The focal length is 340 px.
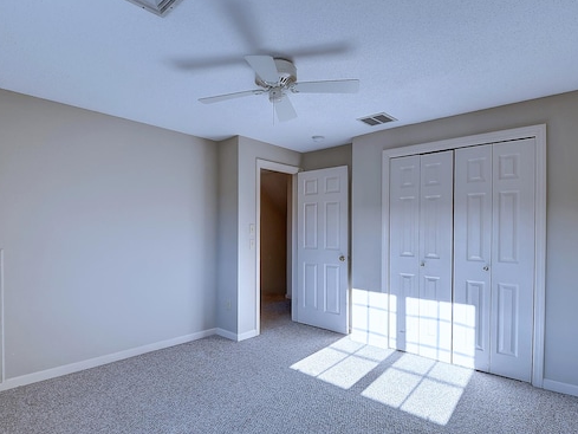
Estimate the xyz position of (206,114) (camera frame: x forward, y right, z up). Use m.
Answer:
(3.29, -0.81, 0.99)

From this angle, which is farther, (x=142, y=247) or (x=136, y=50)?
(x=142, y=247)

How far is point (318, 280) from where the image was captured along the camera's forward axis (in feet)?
15.1

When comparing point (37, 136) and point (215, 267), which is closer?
point (37, 136)

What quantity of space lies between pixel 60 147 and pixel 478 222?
3867 mm

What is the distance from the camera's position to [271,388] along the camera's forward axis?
9.09 ft

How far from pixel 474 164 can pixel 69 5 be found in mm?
3309

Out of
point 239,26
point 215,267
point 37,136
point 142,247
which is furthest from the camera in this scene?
point 215,267

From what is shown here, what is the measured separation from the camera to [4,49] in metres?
2.08

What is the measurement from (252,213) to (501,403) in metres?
2.98

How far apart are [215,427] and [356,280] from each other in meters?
2.39

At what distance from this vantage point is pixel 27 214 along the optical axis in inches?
109

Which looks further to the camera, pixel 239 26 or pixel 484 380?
pixel 484 380

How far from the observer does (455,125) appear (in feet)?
11.3

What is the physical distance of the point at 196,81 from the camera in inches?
101

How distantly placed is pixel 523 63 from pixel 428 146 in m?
1.22

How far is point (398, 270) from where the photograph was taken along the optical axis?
12.3ft

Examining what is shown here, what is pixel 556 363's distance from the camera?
2861 millimetres

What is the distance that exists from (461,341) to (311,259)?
6.50ft

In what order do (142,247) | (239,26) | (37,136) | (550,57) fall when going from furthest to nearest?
(142,247)
(37,136)
(550,57)
(239,26)

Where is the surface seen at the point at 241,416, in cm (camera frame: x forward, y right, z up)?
(233, -33, -140)

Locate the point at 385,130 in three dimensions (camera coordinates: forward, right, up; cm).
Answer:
(390, 106, 95)

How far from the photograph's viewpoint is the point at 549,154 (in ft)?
9.73
